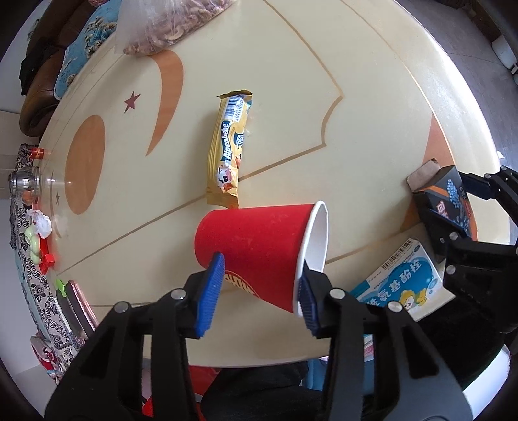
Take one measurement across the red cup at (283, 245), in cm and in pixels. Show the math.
True span ≈ 10.2 cm
Endpoints: (210, 211), (324, 265)
Span in pixels = √((324 - 210)² + (265 - 211)²) = 126 px
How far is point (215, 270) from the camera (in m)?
0.10
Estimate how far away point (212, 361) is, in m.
0.21
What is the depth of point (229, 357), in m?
0.20
